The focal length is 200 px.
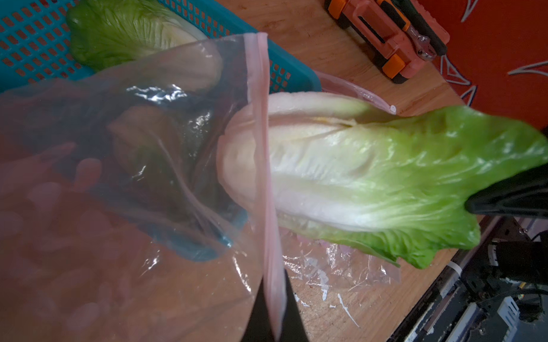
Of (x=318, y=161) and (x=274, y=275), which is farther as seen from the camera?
(x=318, y=161)

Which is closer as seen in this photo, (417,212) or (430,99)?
(417,212)

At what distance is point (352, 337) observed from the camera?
293mm

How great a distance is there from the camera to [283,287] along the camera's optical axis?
80 mm

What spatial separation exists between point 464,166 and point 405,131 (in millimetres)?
33

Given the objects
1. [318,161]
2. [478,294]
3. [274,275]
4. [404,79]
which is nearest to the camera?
[274,275]

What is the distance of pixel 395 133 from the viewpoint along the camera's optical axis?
4.25 inches

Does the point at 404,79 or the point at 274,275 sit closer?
the point at 274,275

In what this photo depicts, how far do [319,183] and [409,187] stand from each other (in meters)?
0.051

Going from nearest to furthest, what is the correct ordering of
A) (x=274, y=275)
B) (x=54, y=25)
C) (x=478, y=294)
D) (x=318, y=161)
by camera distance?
(x=274, y=275)
(x=318, y=161)
(x=54, y=25)
(x=478, y=294)

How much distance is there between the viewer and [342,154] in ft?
0.348

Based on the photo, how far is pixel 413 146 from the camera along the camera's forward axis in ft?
0.351

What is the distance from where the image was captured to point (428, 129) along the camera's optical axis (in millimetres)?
109

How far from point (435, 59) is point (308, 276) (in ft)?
2.223

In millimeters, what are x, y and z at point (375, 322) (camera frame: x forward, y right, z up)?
(307, 153, -213)

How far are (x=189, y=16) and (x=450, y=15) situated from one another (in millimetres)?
645

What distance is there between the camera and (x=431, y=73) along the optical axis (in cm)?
50.7

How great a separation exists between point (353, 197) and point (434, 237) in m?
0.061

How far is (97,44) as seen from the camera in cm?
25.7

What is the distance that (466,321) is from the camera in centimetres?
34.2

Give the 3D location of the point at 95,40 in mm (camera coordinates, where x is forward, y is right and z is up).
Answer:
(256, -230, 158)

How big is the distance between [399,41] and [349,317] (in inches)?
19.83

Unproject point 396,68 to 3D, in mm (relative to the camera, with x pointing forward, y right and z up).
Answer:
(436, 271, 213)
